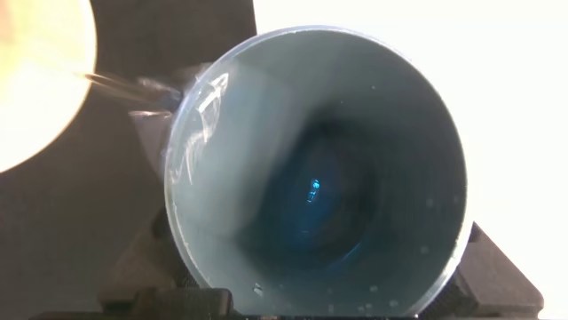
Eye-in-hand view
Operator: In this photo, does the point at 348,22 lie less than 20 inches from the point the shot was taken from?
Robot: yes
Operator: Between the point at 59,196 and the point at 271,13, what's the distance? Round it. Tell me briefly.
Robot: Best guess: 11 inches.
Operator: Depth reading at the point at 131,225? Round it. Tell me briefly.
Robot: 11 inches.
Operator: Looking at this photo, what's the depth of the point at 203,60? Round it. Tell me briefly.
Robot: 12 inches, roughly.
